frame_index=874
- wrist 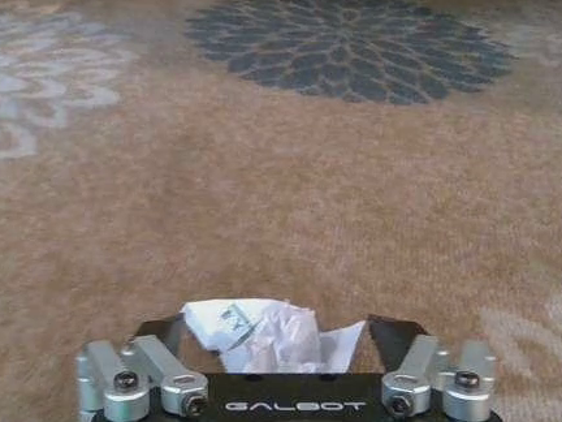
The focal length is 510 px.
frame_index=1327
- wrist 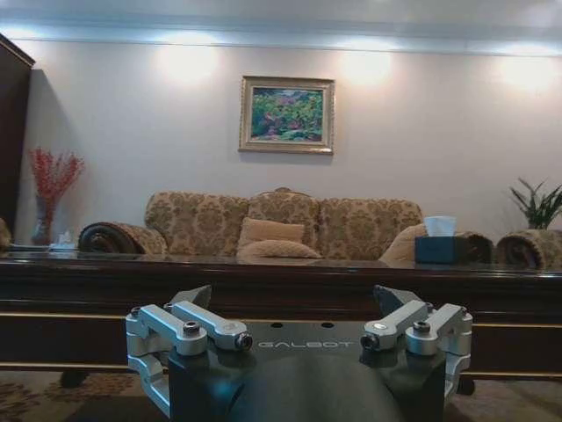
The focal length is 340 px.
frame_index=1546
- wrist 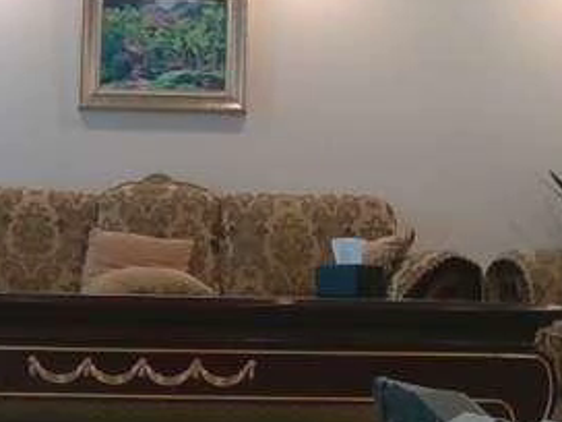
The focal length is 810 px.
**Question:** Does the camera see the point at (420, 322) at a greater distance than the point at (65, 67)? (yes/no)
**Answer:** No.

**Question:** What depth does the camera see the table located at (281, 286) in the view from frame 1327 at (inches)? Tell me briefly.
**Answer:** 25.5 inches.

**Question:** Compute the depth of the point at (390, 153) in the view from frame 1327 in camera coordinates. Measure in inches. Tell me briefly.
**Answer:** It's 116.3 inches away.

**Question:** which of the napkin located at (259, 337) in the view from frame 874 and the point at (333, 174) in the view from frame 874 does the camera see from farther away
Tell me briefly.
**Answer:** The point at (333, 174) in the view from frame 874 lies farther out.

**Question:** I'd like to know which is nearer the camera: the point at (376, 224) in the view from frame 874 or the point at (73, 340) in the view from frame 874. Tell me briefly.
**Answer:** The point at (73, 340) in the view from frame 874 is the nearer one.

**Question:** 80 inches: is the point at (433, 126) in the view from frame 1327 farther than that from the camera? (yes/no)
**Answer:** Yes.

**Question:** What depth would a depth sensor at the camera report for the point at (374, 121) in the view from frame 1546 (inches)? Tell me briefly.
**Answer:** The point at (374, 121) in the view from frame 1546 sits about 159.5 inches away.

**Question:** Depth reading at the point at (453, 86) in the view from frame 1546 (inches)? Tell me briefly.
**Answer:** Roughly 162.9 inches from the viewpoint.

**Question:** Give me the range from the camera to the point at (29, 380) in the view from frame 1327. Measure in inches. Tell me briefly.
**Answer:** Roughly 53.5 inches.

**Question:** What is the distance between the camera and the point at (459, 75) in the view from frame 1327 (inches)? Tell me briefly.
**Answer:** The depth is 120.1 inches.

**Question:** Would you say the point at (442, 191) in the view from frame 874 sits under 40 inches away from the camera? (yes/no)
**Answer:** Yes.

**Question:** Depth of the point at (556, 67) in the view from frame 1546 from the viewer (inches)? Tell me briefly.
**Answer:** The point at (556, 67) in the view from frame 1546 sits about 166.8 inches away.

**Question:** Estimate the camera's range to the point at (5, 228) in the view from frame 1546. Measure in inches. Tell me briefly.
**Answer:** The depth is 133.5 inches.

